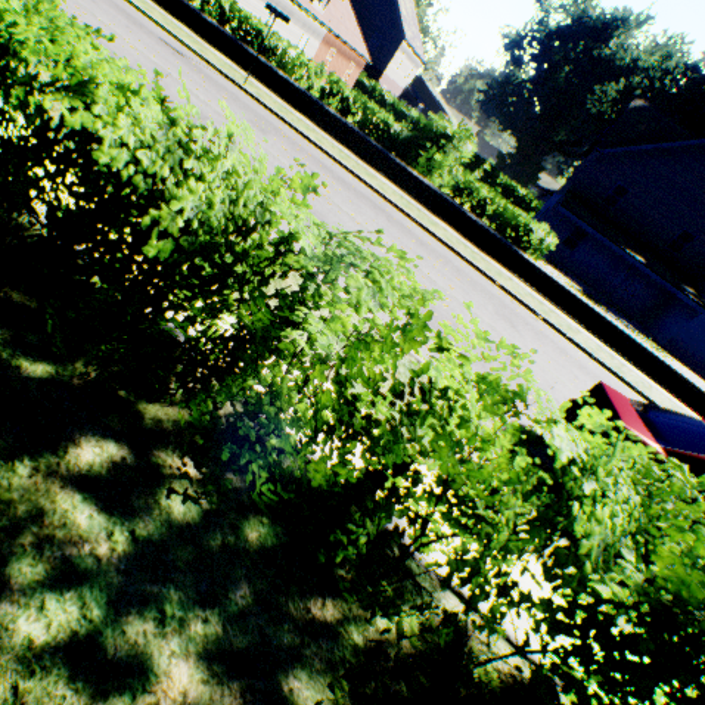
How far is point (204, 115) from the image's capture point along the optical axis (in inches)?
391

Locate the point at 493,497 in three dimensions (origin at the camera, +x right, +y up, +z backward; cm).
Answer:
(63, -66, -225)

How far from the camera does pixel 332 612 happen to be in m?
3.00

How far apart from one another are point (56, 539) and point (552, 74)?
8284cm

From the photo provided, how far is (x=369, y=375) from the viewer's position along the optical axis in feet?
7.54

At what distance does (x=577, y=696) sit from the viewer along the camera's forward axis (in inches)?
95.6

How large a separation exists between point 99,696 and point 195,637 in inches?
19.6

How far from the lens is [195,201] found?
2236 millimetres

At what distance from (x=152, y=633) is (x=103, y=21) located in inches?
562

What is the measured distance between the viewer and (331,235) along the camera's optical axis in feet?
8.33

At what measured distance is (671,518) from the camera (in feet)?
7.33

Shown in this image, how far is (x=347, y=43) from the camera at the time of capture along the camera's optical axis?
123ft

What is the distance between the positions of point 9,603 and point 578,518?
8.15 feet

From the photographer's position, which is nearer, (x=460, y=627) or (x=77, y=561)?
(x=77, y=561)

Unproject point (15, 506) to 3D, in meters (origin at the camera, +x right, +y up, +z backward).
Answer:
(-1.72, -0.79, -2.27)

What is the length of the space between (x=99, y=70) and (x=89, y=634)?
277 centimetres

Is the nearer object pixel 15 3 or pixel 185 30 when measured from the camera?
pixel 15 3

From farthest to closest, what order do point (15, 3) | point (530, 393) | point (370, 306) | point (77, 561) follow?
point (530, 393)
point (15, 3)
point (77, 561)
point (370, 306)

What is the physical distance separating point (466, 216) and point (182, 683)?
1724 centimetres

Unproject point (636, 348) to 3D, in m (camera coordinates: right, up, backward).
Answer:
(9.56, 0.18, -17.18)

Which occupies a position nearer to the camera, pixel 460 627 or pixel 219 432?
pixel 219 432

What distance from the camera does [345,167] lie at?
14.7 m

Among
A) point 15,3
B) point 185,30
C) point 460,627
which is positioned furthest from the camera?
point 185,30
